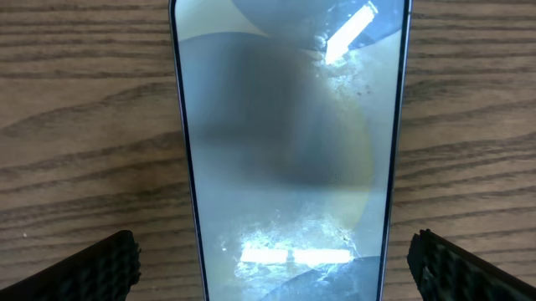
How far must the arm move sideways so the gripper is aligned with the phone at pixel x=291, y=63?
0.009m to the right
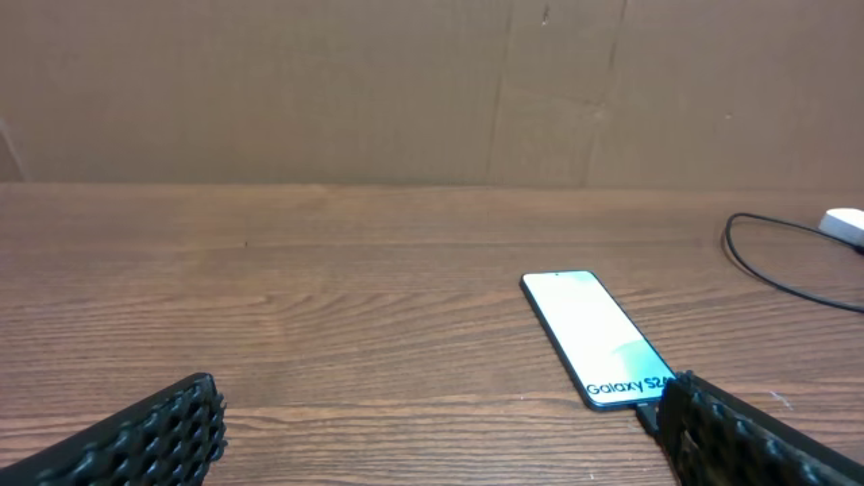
How far must the arm move sideways so the gripper is aligned with the phone?
0.136m to the right
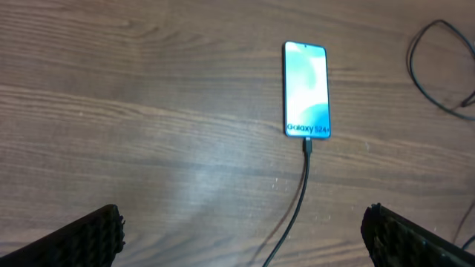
How far must the arm move sideways so the gripper is aligned with the phone?
0.107m to the right
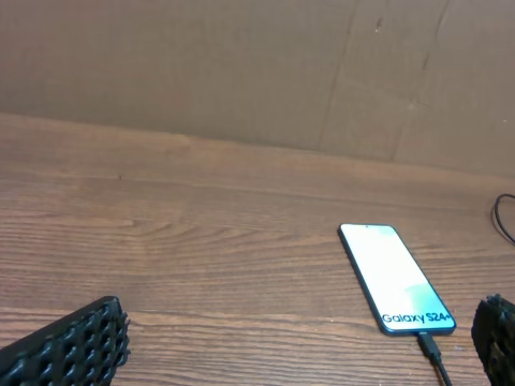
How far must the arm move sideways so the gripper is aligned with the phone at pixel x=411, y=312?
0.110m to the right
